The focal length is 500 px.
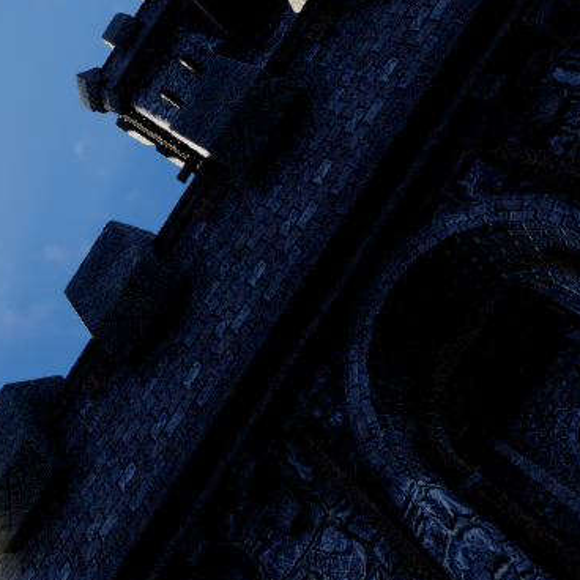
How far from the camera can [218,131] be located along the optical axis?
6631 millimetres

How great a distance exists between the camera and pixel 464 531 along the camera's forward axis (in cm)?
480

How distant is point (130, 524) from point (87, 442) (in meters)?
1.37

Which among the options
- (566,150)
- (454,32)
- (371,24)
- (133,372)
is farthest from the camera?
(133,372)

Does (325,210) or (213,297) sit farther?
(213,297)

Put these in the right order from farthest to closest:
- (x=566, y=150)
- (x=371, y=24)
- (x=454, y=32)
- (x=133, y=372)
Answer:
(x=133, y=372), (x=371, y=24), (x=454, y=32), (x=566, y=150)

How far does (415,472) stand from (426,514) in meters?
0.49

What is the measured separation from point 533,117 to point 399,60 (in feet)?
5.58

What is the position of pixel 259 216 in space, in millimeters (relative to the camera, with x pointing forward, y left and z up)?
(6529, 418, 997)

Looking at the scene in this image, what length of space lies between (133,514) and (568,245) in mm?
5771

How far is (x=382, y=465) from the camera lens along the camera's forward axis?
5.36m

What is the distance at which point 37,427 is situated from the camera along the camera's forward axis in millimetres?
7375

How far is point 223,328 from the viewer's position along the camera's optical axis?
20.9 ft

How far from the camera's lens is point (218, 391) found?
617cm

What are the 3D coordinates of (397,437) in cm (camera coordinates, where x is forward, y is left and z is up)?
(570, -111, -148)

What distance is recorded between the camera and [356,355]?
5.76 meters

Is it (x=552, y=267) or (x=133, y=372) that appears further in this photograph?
(x=133, y=372)

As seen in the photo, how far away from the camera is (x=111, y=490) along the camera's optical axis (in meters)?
6.69

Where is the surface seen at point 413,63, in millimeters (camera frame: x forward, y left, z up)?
(5818, -1478, 2737)

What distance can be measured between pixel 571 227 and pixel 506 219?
1.85 feet

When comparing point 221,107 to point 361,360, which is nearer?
point 361,360

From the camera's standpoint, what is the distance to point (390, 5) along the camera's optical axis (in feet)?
20.5

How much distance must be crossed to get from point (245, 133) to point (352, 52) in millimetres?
1785
